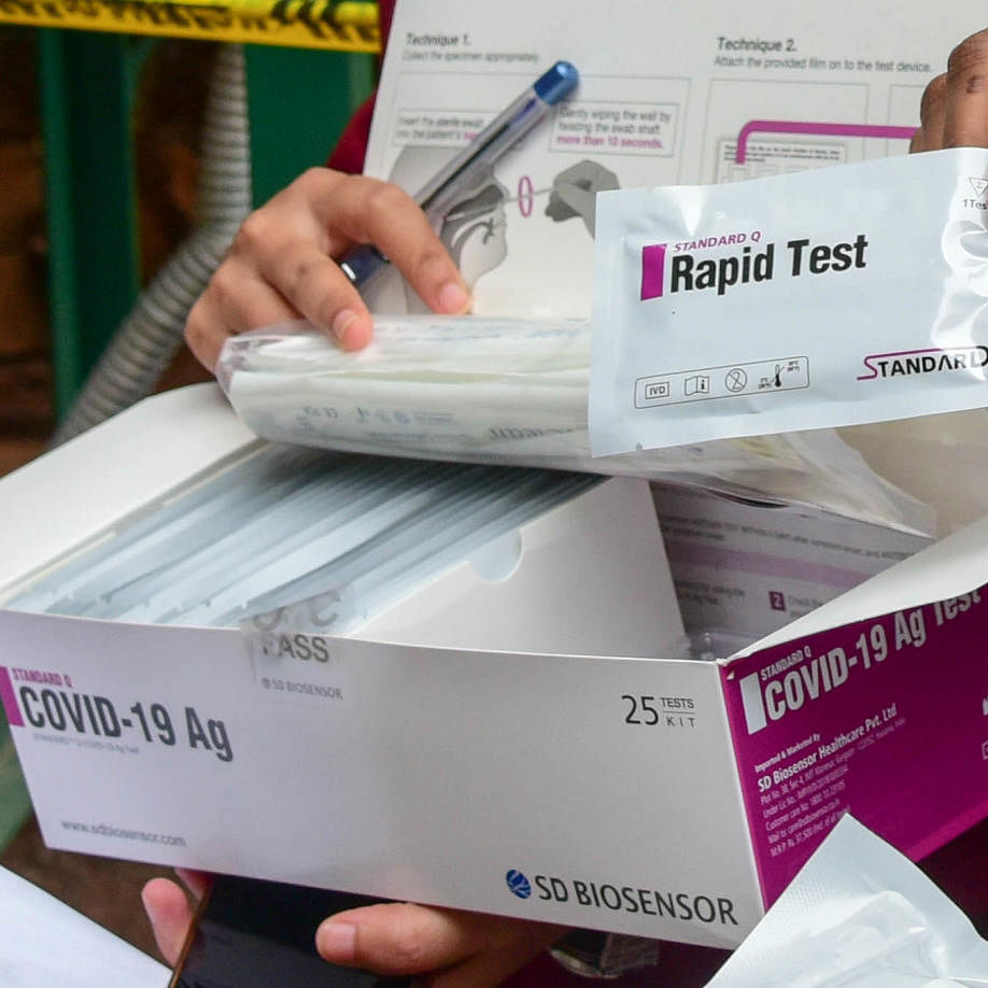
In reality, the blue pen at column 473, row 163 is 0.5 inches wide.
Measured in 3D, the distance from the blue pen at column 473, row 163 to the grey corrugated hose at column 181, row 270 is 26.6 inches.
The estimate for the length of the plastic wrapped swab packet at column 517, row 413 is 8.7 inches.
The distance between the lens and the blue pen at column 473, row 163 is 32.8 inches.
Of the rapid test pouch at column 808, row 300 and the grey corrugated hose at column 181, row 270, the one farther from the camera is the grey corrugated hose.
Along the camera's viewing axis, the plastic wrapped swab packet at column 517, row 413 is 27.9 inches out.
